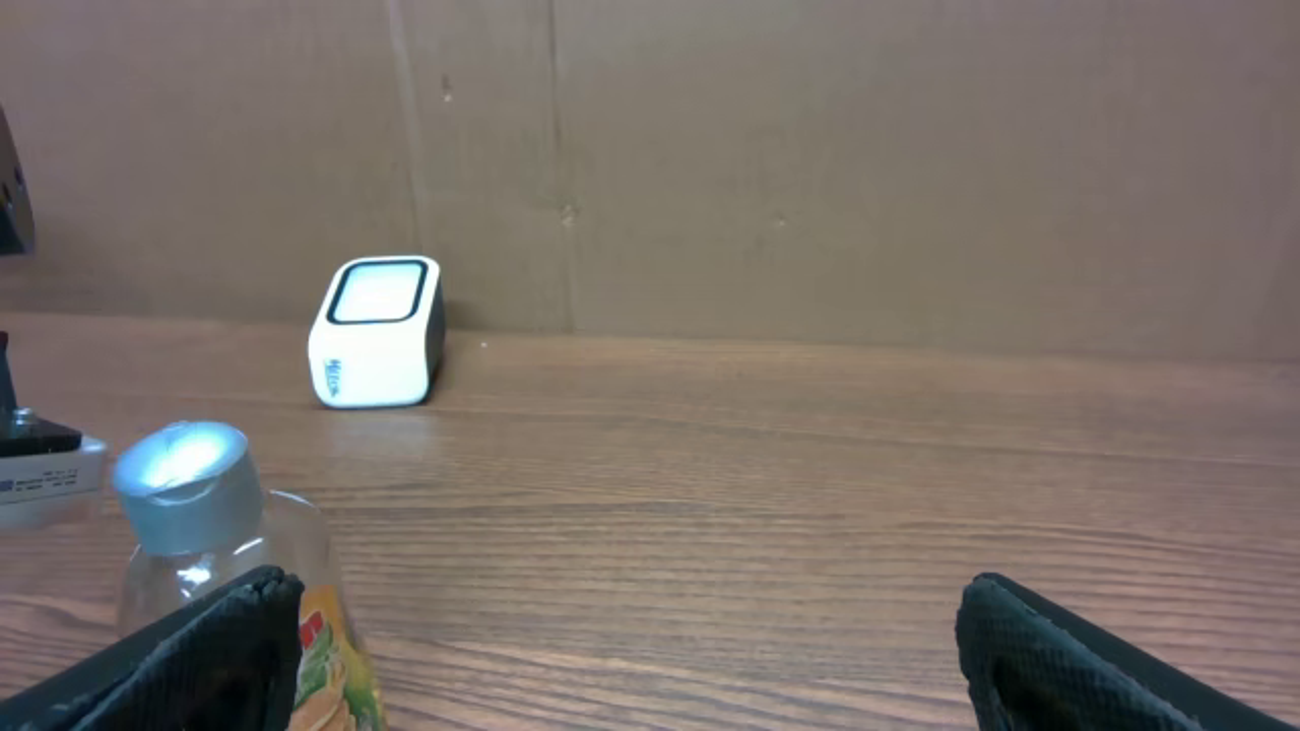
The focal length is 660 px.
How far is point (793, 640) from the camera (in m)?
0.313
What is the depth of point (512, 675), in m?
0.298
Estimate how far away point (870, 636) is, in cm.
31.5
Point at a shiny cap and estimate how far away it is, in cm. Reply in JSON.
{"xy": [187, 486], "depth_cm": 17.3}
